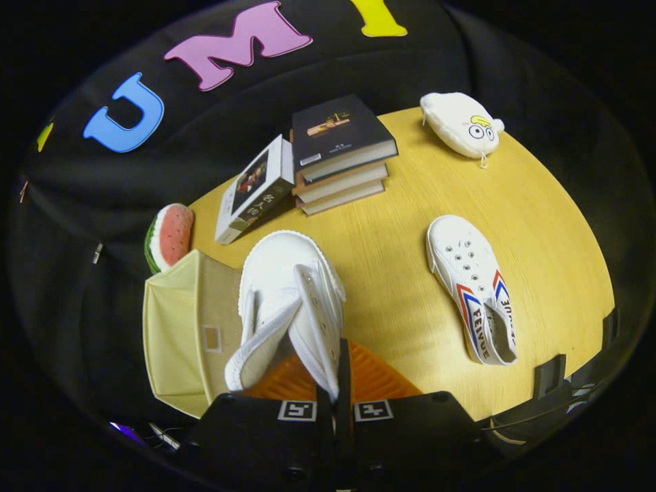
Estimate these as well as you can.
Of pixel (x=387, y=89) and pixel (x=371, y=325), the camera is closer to pixel (x=371, y=325).
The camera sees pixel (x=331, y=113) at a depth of 40.5 centimetres.
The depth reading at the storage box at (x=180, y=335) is 33.6 centimetres.
